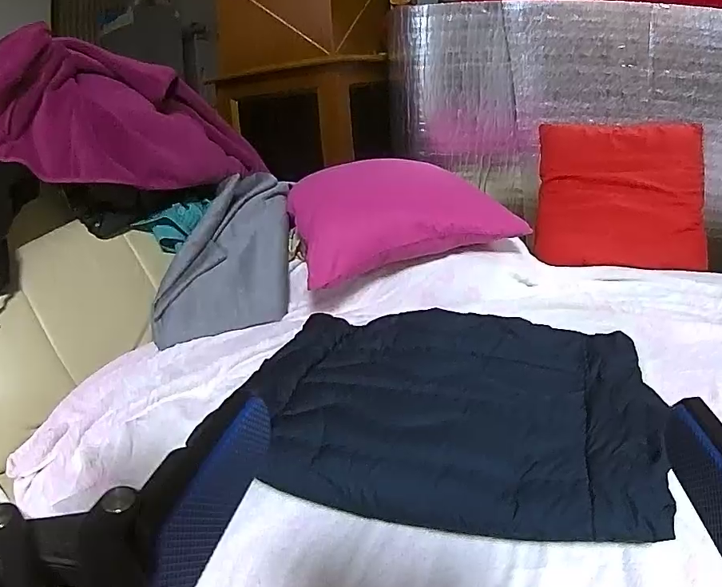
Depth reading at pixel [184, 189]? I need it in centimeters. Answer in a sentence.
From the lens, pixel [184, 189] is about 93.8 centimeters away.
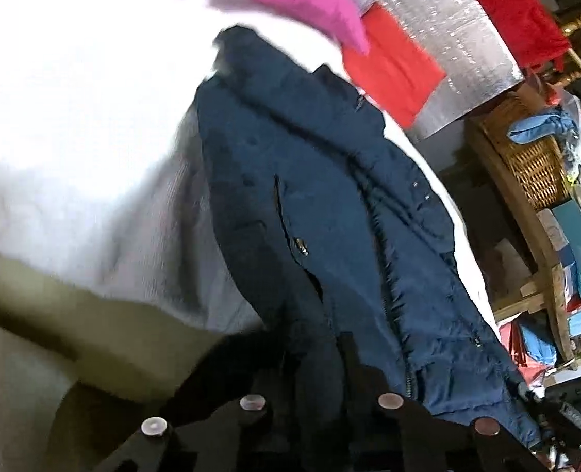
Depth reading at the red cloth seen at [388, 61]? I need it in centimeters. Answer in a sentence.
From the lens, the red cloth seen at [388, 61] is about 93.1 centimeters away.
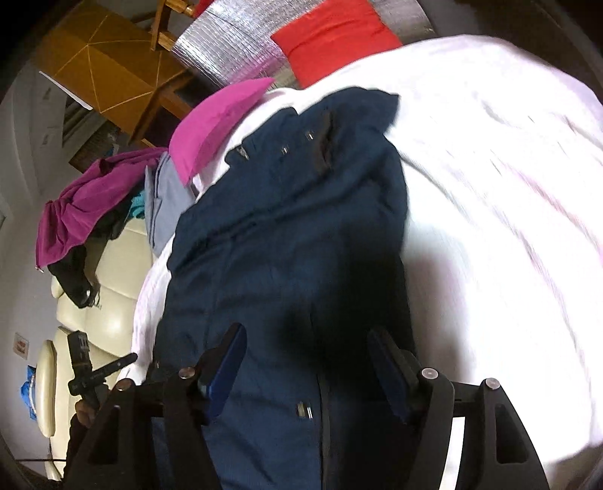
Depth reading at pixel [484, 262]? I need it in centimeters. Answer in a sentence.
From the lens, pixel [484, 262] is about 11.7 centimeters away.
